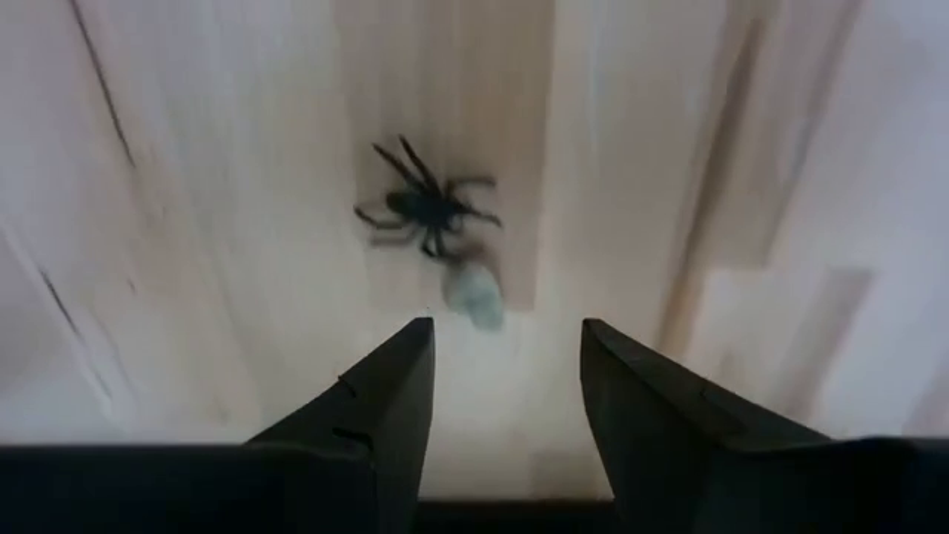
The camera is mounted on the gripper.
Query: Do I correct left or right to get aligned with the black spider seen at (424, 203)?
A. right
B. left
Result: B
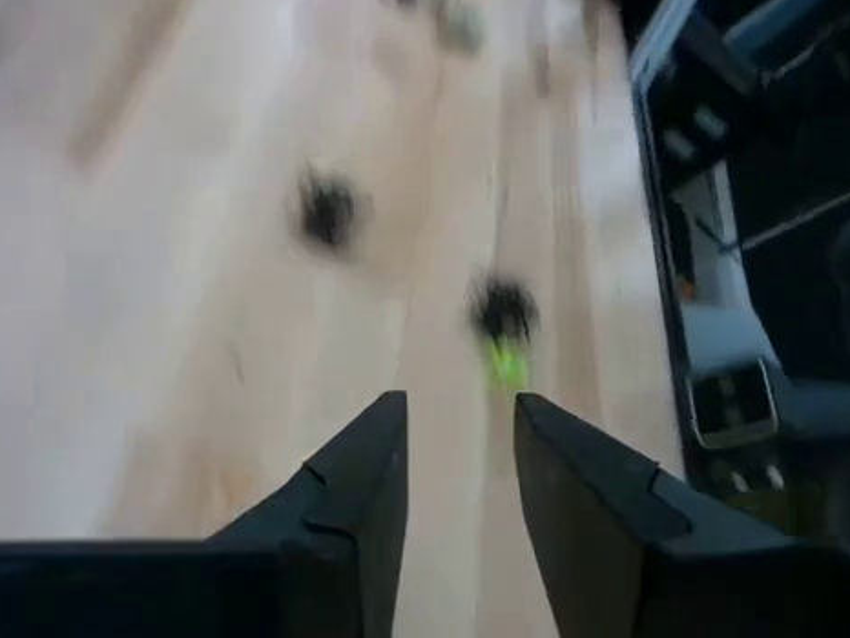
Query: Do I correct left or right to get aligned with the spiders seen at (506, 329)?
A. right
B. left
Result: A
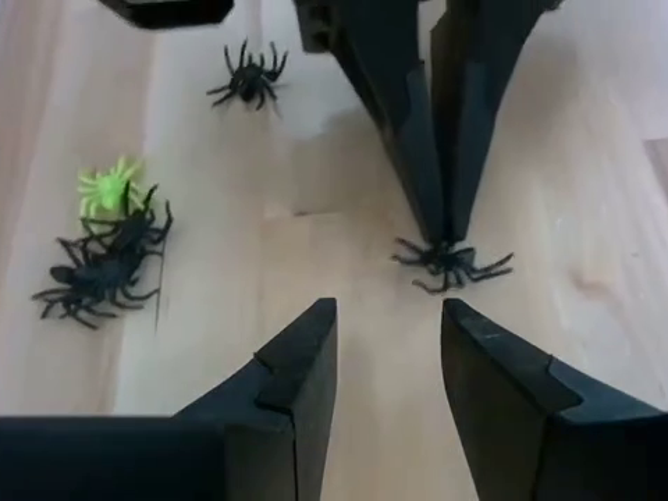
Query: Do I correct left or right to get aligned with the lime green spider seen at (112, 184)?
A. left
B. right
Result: A
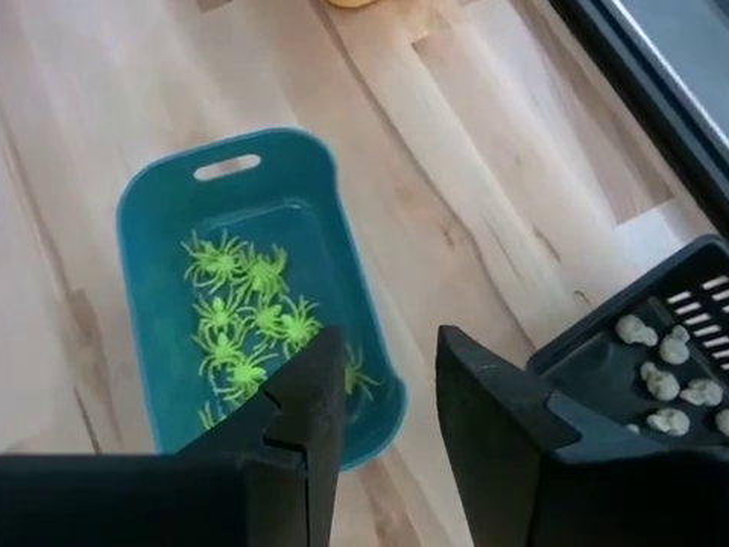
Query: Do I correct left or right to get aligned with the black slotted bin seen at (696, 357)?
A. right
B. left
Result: A
